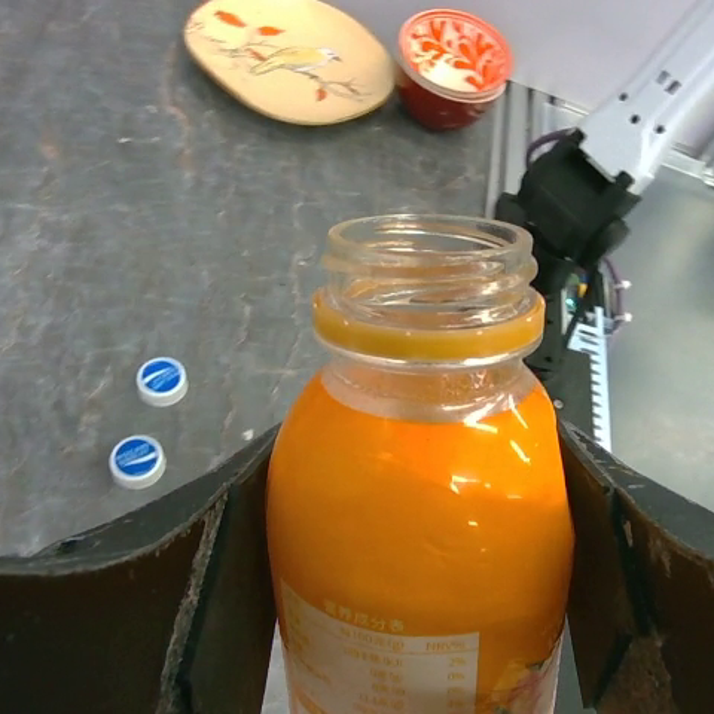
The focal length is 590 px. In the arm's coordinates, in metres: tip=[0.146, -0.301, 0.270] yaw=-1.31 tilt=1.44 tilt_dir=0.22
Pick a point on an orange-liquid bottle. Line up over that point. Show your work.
Orange-liquid bottle: pixel (420, 539)
Going straight down, the gripper lands at: (424, 431)
Error right in the picture ≈ -0.013 m
Error up in the picture ≈ -0.039 m
Picture right, in the arm's axes = (cos(yaw), sin(yaw)) = (cos(-1.31), sin(-1.31)) = (0.258, -0.966)
Picture up, in the arm's axes = (-sin(yaw), cos(yaw)) = (0.966, 0.258)
Move = error right × picture right + error up × picture up = -0.013 × (0.258, -0.966) + (-0.039) × (0.966, 0.258) = (-0.041, 0.002) m
Goal = tip + move = (0.146, -0.301) + (-0.041, 0.002) = (0.105, -0.299) m
Distance to move = √((-0.041)² + 0.002²) = 0.041 m
Lined up already (within 0.02 m)? 0.041 ≥ 0.02, so no
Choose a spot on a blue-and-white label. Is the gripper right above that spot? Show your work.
Blue-and-white label: pixel (159, 375)
Going straight down, the gripper lands at: (424, 431)
Error right in the picture ≈ -0.119 m
Error up in the picture ≈ 0.132 m
Picture right, in the arm's axes = (cos(yaw), sin(yaw)) = (cos(-1.31), sin(-1.31)) = (0.258, -0.966)
Picture up, in the arm's axes = (-sin(yaw), cos(yaw)) = (0.966, 0.258)
Move = error right × picture right + error up × picture up = -0.119 × (0.258, -0.966) + 0.132 × (0.966, 0.258) = (0.097, 0.149) m
Goal = tip + move = (0.146, -0.301) + (0.097, 0.149) = (0.243, -0.152) m
Distance to move = √(0.097² + 0.149²) = 0.178 m
Lined up (within 0.02 m)? 0.178 ≥ 0.02, so no
